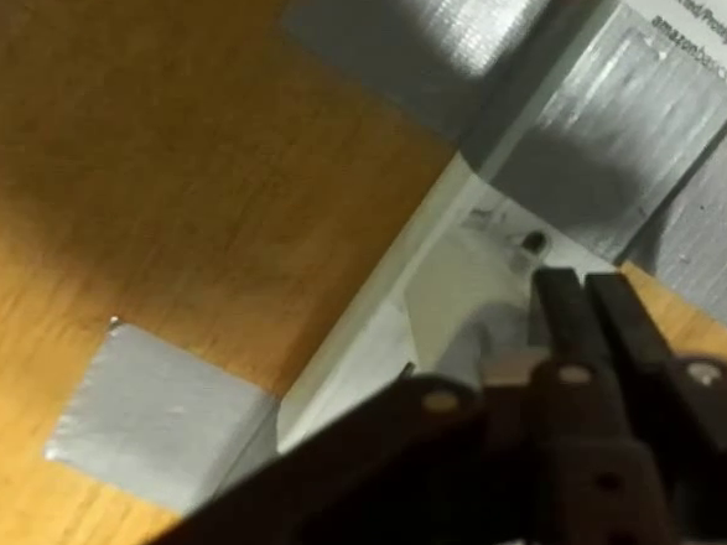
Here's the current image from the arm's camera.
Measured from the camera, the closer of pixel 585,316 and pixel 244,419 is pixel 585,316.
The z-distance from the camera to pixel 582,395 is 11.4cm.
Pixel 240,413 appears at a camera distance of 25.7cm.
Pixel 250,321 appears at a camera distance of 24.7cm.
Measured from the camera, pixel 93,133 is 22.7cm away.
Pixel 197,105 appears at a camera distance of 22.6cm.
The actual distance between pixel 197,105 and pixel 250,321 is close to 5.8cm.
